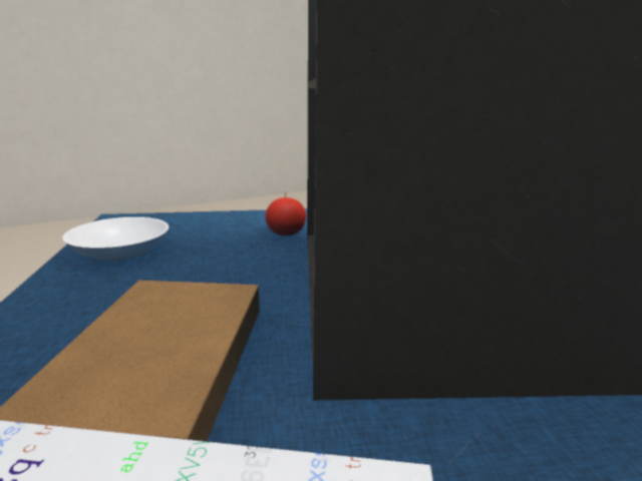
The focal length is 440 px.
measured distance the bowl seen at (116, 236) to the box seen at (146, 364): 37.7 centimetres
the box seen at (146, 364) z-depth: 31.0 centimetres
sensor-to-bowl seen at (116, 236) distance: 63.3 centimetres
